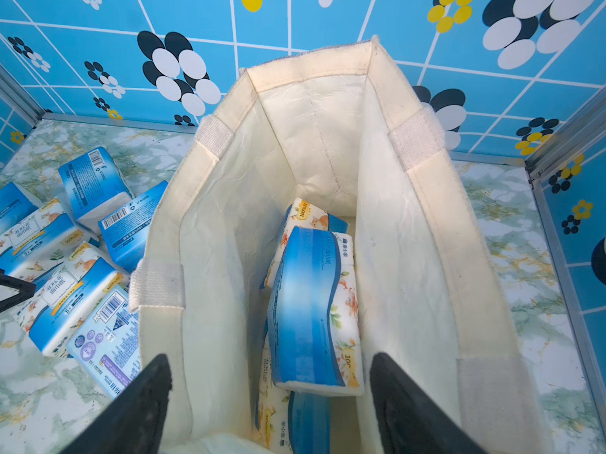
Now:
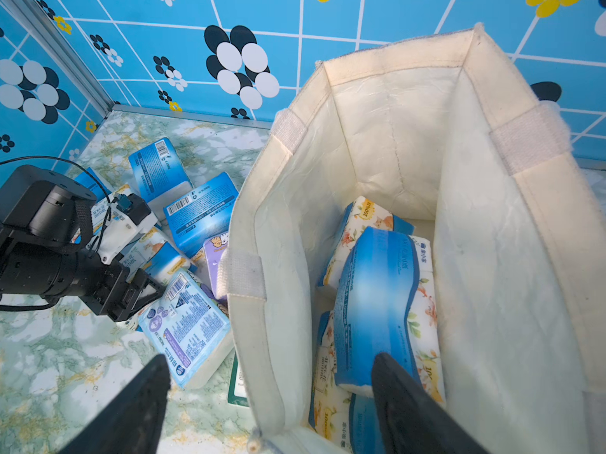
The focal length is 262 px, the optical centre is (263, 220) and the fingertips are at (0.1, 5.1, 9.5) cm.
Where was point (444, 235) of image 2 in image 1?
[361, 230]
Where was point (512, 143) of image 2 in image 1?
[404, 142]
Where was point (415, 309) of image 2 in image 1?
[337, 302]
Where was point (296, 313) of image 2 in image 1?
[222, 319]
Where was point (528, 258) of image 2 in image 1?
[421, 244]
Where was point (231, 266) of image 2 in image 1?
[146, 277]
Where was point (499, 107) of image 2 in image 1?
[394, 111]
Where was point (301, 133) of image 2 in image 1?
[228, 139]
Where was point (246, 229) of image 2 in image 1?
[168, 237]
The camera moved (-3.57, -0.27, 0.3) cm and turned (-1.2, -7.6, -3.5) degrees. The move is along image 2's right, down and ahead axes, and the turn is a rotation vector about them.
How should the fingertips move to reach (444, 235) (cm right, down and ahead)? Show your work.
Same point in image 1: (361, 230)
Lens distortion: small
With the camera's turn undone = (361, 230) rotated by (1.2, 7.6, 3.5) degrees = (402, 232)
Shift in x = 402 - 444 = -42 px
Pixels from centre = 402 - 263 = 139 px
Depth = (focal length · move right - pixels from centre · move ahead) / shift = (262 · (-3.57) - 139 · 0.3) / (-42) = (-935.34 - 41.7) / (-42) = -977.04 / (-42) = 23.3 cm
Right of the camera = (x - centre x) · depth / focal length = (444 - 263) · 23.3 / 262 = 16.1 cm
Down from the camera = (y - centre y) · depth / focal length = (235 - 220) · 23.3 / 262 = 1.3 cm
Offset = (right, down, depth) - fingertips = (16.1, 1.3, 23.3) - (0.1, 5.1, 9.5) = (16.0, -3.8, 13.8) cm
Between the fingers? no
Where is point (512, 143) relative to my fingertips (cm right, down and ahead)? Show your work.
Same point in image 1: (404, 142)
Lens distortion: small
With the camera's turn undone = (404, 142) rotated by (1.2, 7.6, 3.5) degrees = (459, 140)
Shift in x = 459 - 512 = -53 px
Pixels from centre = 459 - 263 = 196 px
Depth = (focal length · move right - pixels from centre · move ahead) / shift = (262 · (-3.57) - 196 · 0.3) / (-53) = (-935.34 - 58.8) / (-53) = -994.14 / (-53) = 18.8 cm
Right of the camera ≈ 17.8 cm
Down from the camera ≈ -5.2 cm
Offset = (right, down, depth) - fingertips = (17.8, -5.2, 18.8) - (0.1, 5.1, 9.5) = (17.7, -10.3, 9.3) cm
Between the fingers? no
